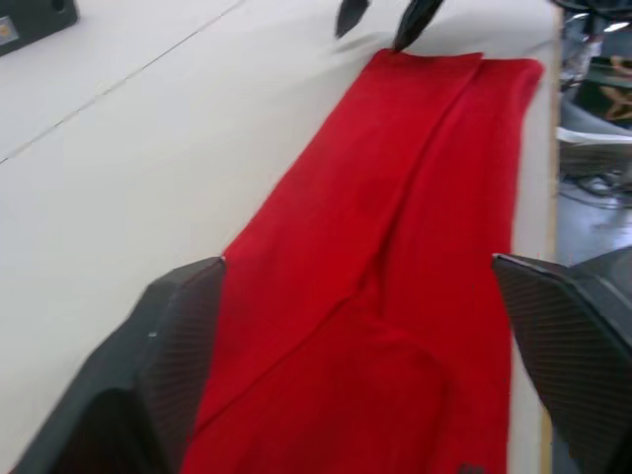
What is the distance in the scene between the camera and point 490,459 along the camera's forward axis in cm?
13.1

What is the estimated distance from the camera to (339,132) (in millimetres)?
295

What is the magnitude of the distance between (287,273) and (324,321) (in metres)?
0.037

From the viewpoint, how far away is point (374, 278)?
7.63 inches

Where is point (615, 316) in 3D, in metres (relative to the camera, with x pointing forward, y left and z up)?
(0.062, -0.048, -0.013)

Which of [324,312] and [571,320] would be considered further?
[324,312]

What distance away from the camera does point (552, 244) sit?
0.206 m

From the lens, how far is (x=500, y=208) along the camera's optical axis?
22.1 centimetres

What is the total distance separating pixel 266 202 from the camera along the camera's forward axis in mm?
249

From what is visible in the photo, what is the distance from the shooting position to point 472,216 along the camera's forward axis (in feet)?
0.720

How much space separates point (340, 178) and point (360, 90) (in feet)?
0.391

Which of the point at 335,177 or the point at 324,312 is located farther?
the point at 335,177

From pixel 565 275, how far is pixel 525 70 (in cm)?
31.9

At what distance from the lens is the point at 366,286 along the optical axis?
0.190 meters

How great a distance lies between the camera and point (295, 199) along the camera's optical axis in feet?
0.806

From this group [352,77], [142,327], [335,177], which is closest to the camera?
[142,327]

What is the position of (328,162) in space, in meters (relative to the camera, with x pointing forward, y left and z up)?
(0.270, -0.009, 0.051)

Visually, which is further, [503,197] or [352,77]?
[352,77]

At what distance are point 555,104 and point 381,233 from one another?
0.669 ft

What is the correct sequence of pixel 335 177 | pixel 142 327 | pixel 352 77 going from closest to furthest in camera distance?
pixel 142 327, pixel 335 177, pixel 352 77

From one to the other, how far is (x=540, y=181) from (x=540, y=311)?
0.643 ft

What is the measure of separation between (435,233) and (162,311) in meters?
0.173

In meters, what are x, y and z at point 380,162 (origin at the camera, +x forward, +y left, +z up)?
(0.261, -0.044, 0.050)
